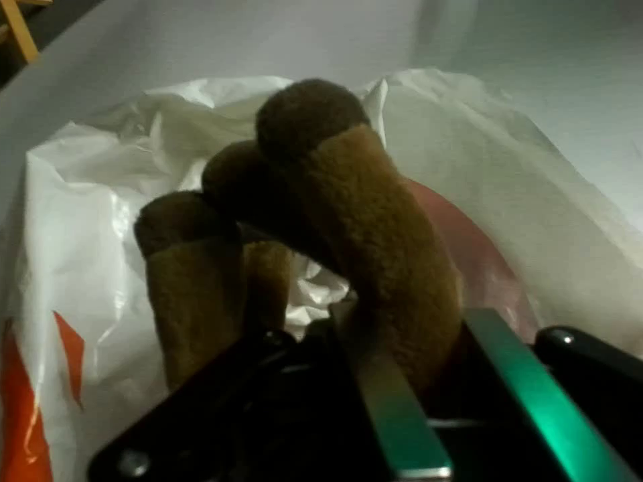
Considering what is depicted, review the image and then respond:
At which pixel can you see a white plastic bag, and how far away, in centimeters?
(89,181), 28.7 centimeters

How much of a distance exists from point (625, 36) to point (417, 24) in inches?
4.40

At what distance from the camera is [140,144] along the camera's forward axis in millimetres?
287

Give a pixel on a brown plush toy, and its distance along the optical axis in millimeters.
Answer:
(390, 248), 107 millimeters

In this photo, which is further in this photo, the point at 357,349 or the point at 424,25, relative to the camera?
the point at 424,25

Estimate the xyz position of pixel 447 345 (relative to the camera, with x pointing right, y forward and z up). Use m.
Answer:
(0.028, 0.113, -0.024)

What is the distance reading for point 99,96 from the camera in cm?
40.1

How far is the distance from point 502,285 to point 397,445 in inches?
8.08

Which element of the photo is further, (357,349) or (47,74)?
(47,74)

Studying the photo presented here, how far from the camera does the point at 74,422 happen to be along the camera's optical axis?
0.25 m

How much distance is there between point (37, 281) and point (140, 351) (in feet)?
0.21

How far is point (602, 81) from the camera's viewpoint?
265 mm

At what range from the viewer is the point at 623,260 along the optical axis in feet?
0.81

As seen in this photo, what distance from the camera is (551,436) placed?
8.3cm

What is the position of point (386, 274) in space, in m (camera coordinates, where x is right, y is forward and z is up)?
(0.014, 0.108, -0.007)

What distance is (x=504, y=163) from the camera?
27.4cm

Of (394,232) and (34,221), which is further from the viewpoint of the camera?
(34,221)

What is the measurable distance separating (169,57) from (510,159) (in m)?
0.27

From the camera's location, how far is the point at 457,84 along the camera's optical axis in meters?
0.29
